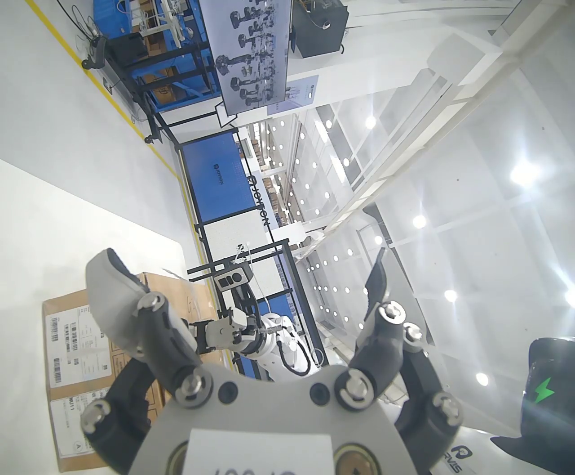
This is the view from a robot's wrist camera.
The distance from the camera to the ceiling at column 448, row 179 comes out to 13.6ft.
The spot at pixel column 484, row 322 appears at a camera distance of 12.7ft.
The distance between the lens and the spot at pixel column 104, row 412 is 0.2ft.
